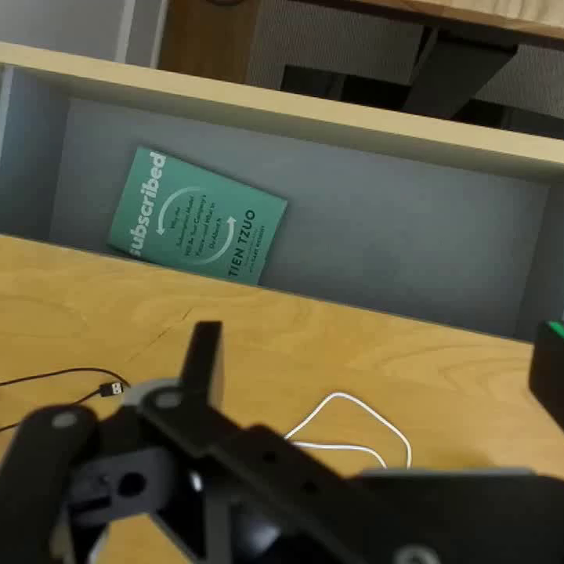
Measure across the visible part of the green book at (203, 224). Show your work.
Actual span ≈ 23.6 cm
Opposite edges: (121, 195), (270, 248)
Span in the image = √((270 − 121)² + (248 − 195)²) = 158 px
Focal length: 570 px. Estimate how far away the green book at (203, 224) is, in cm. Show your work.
Depth = focal length × actual span / span in the image = 570 × 23.6 / 158 = 85.1 cm
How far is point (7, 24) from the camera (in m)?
0.823
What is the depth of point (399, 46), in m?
1.270
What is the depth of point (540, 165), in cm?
67.8
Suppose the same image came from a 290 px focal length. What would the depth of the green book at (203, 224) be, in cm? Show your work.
Depth = focal length × actual span / span in the image = 290 × 23.6 / 158 = 43.3 cm
